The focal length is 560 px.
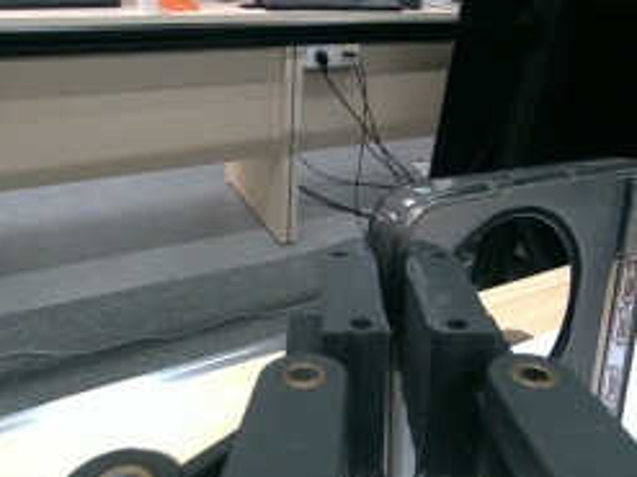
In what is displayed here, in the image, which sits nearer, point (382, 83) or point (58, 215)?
point (382, 83)

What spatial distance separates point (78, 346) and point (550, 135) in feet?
4.40

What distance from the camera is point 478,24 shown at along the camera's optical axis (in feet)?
4.36

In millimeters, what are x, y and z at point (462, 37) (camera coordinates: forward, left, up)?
(1336, -347, 482)

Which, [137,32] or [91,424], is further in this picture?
[137,32]

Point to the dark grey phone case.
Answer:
(563, 259)

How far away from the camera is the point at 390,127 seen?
6.047ft

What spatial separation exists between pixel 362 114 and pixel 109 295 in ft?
3.09

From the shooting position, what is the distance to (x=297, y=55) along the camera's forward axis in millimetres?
1592

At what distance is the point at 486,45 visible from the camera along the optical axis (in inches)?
54.48

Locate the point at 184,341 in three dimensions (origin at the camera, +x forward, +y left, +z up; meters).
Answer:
(1.505, 0.357, -0.276)

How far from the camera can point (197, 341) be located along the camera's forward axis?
1.51 m

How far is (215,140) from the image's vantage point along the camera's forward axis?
1.67m

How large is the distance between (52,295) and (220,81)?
0.79m

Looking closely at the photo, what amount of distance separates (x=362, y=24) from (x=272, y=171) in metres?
0.77

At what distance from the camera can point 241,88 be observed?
5.286 ft

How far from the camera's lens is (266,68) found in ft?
5.28
